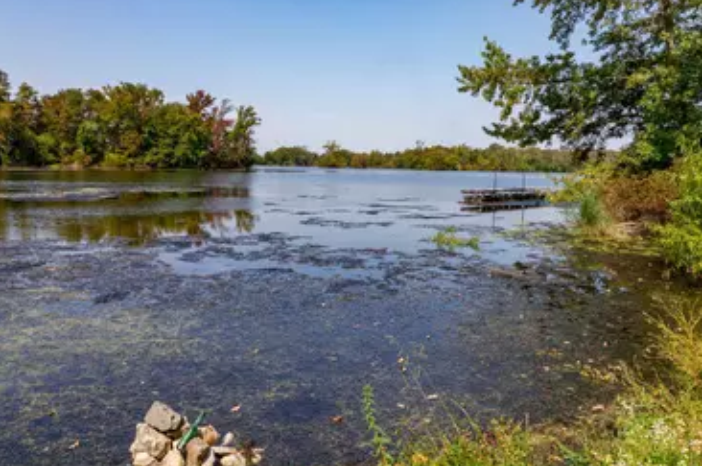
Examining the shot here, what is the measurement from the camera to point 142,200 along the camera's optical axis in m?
31.2

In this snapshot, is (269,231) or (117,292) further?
(269,231)

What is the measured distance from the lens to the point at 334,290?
1126 cm

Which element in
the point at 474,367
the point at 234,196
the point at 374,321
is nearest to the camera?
the point at 474,367

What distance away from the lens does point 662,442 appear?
420cm

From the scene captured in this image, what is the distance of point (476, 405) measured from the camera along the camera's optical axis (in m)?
5.99

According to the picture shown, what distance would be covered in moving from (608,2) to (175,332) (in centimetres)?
1949

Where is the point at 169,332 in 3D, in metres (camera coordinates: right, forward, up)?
(-2.94, 8.20, -1.57)

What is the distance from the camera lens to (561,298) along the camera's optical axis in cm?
1090

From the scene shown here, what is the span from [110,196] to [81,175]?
33623mm

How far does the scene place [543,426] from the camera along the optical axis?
5434 millimetres

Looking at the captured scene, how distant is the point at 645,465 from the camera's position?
3.90 meters

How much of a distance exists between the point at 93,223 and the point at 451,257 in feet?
47.8

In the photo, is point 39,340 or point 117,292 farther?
point 117,292

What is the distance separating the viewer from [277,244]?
55.8 feet

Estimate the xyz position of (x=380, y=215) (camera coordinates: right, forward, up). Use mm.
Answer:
(1584, 27171, 1038)

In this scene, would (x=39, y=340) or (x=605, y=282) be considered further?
(x=605, y=282)

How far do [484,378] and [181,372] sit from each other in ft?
13.0

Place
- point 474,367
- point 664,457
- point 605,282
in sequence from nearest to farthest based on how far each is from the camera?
1. point 664,457
2. point 474,367
3. point 605,282

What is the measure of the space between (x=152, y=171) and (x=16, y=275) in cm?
7153

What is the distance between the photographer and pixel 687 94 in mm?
14377

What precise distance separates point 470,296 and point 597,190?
39.1ft

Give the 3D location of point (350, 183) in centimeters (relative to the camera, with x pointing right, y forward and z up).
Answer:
(-21, 6889, 716)
